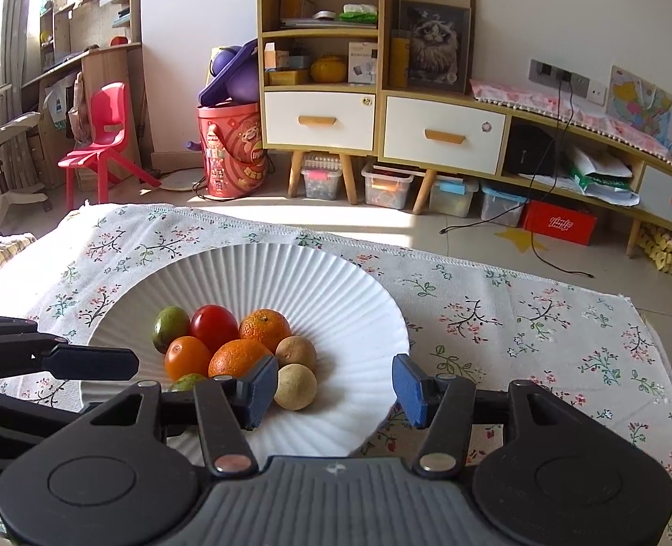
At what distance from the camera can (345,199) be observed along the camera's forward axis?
1.20 m

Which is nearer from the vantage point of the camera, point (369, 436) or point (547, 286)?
point (369, 436)

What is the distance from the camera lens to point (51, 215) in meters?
1.20

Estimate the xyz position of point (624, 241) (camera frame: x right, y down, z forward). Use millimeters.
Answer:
(1163, -135, 1034)

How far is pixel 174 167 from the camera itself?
1499 mm

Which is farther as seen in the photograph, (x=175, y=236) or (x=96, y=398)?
(x=175, y=236)

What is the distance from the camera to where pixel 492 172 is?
0.95m

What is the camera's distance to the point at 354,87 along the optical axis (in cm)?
92.6

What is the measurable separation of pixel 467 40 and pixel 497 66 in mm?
142

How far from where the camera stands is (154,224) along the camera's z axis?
0.37 m

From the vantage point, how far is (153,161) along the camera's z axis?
1514 millimetres

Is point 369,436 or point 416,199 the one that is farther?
point 416,199

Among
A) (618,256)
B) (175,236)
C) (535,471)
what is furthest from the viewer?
(618,256)

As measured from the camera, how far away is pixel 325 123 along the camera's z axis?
39.32 inches

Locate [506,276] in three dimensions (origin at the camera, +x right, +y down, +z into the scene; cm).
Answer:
(17.7, 0.3, 32.9)

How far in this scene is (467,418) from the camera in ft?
0.23

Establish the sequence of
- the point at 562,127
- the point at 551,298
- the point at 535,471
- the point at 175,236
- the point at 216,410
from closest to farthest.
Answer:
the point at 535,471, the point at 216,410, the point at 551,298, the point at 175,236, the point at 562,127

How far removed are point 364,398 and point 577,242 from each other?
1.21 metres

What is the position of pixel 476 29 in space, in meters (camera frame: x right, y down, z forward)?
(0.485, -0.846, 0.911)

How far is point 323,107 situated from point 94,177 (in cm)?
112.2

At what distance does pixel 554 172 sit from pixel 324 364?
3.563 feet

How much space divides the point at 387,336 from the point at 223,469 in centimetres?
16.1

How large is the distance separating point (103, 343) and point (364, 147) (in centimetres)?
97.4
